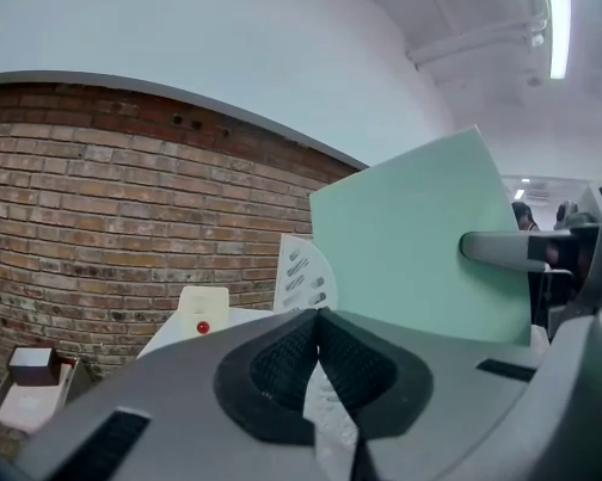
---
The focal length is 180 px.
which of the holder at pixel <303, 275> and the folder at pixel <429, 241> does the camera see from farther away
The holder
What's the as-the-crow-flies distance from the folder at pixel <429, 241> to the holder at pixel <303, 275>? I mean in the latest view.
Roughly 155 mm
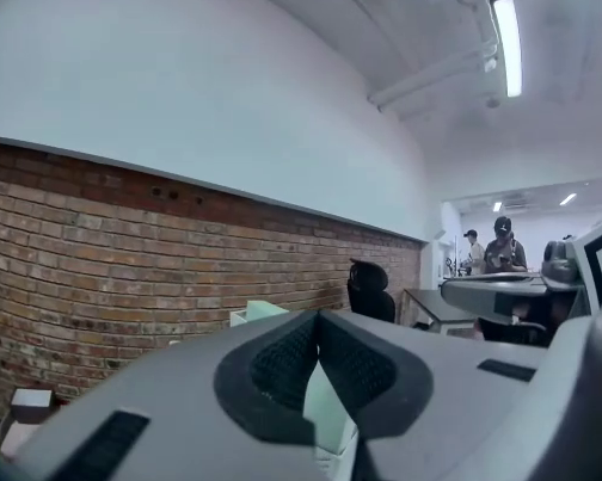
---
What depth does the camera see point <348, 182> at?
Roughly 1186 mm
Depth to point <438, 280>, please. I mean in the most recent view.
Roughly 2755 mm
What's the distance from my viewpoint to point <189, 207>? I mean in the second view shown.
Roughly 723 mm
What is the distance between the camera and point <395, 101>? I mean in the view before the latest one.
Roughly 982 mm
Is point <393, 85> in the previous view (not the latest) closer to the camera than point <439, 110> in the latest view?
Yes
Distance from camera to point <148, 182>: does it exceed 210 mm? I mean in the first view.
Yes
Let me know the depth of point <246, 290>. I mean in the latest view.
Roughly 891 mm
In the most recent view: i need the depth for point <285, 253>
Roughly 1039 mm
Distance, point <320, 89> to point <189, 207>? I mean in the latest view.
Roughly 1174 mm
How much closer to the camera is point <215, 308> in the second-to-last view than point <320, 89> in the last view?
596 mm
